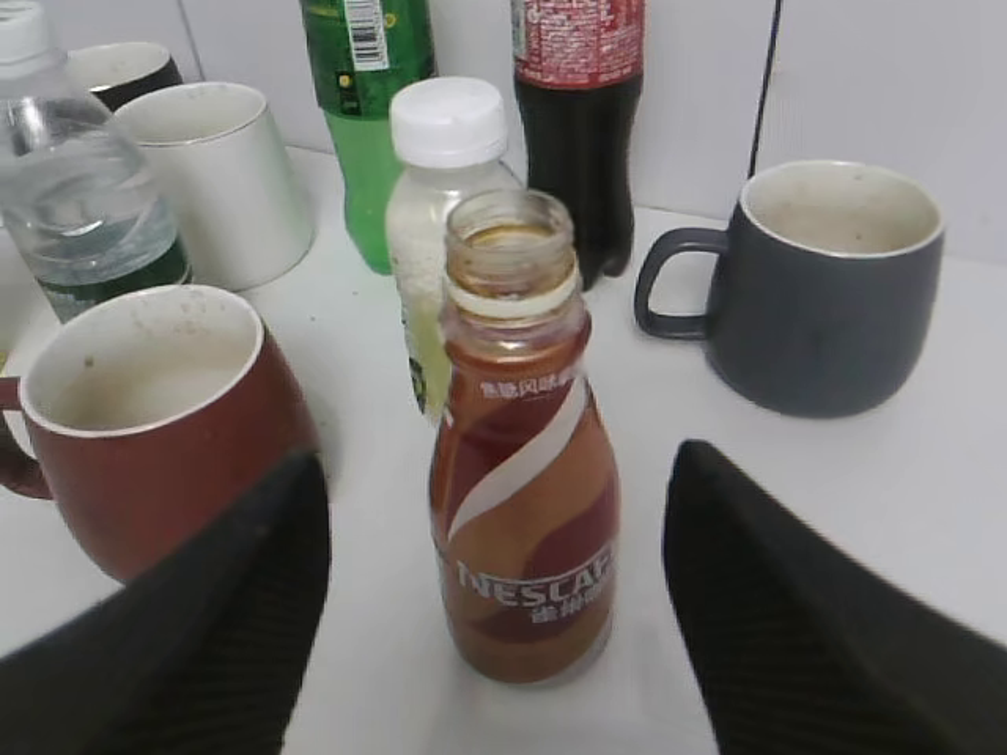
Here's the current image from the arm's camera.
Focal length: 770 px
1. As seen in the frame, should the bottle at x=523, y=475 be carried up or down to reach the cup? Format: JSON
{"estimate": "up"}
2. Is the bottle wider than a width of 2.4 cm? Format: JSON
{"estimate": true}
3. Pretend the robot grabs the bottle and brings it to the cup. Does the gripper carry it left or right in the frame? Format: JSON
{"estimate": "right"}
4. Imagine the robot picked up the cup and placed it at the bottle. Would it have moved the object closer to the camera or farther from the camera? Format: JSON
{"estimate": "closer"}
